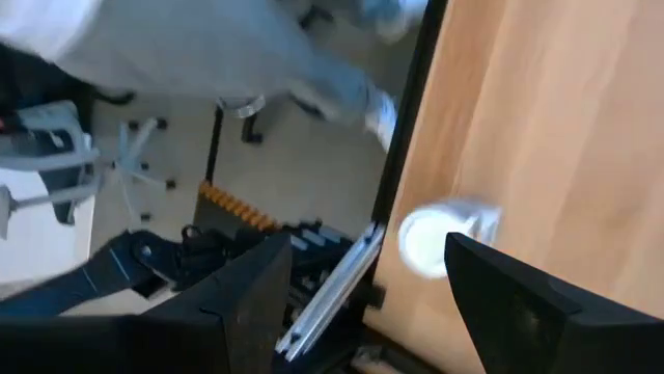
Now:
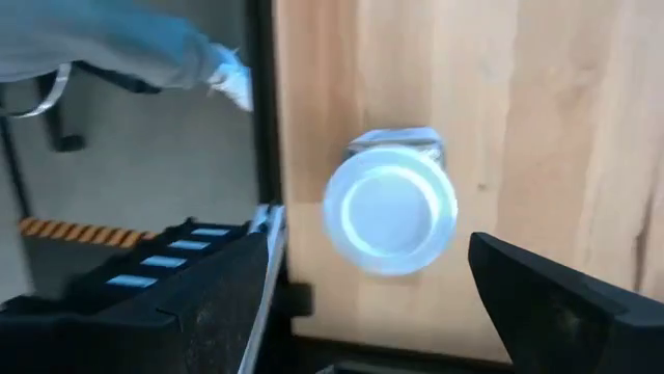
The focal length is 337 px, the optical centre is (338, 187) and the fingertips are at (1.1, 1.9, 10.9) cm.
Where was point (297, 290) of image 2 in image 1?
[375, 289]
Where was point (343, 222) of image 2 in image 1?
[408, 250]
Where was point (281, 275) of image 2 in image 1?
[367, 275]
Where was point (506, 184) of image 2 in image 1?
[547, 265]
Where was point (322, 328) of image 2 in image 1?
[383, 324]
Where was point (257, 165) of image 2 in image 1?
[378, 194]
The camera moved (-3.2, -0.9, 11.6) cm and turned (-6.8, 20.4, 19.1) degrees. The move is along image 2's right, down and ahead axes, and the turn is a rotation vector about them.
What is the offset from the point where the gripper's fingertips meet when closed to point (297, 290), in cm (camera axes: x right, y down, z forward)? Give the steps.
In image 1: (375, 289)
Lens distortion: small
Without the rotation = (375, 289) rotated by (6.8, -20.4, -19.1) degrees = (281, 250)
Shift in y = 250 - 290 = -40 px
Pixels from centre = 250 - 187 = 63 px
Depth = (focal length * move down - pixels from centre * move ahead) / shift = (337 * (-0.9) - 63 * 11.6) / (-40) = (-303.3 - 730.8) / (-40) = -1034.1 / (-40) = 25.9 cm
Right of the camera = (x - centre x) * depth / focal length = (297 - 338) * 25.9 / 337 = -3.2 cm
Down from the camera = (y - centre y) * depth / focal length = (290 - 187) * 25.9 / 337 = 7.9 cm
Offset = (right, down, depth) - fingertips = (-3.2, 7.9, 25.9) - (1.1, 1.9, 10.9) = (-4.3, 6.0, 15.0) cm
Between the fingers? no
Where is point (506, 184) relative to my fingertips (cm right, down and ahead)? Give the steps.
In image 1: (547, 265)
Lens distortion: small
Without the rotation = (547, 265) rotated by (6.8, -20.4, -19.1) degrees = (412, 173)
Shift in x = 412 - 506 = -94 px
Pixels from centre = 412 - 338 = 74 px
Depth = (focal length * move right - pixels from centre * move ahead) / shift = (337 * (-3.2) - 74 * 11.6) / (-94) = (-1078.4 - 858.4) / (-94) = -1936.8 / (-94) = 20.6 cm
Right of the camera = (x - centre x) * depth / focal length = (506 - 338) * 20.6 / 337 = 10.3 cm
Down from the camera = (y - centre y) * depth / focal length = (184 - 187) * 20.6 / 337 = -0.2 cm
Offset = (right, down, depth) - fingertips = (10.3, -0.2, 20.6) - (1.1, 1.9, 10.9) = (9.2, -2.1, 9.7) cm
Between the fingers? no
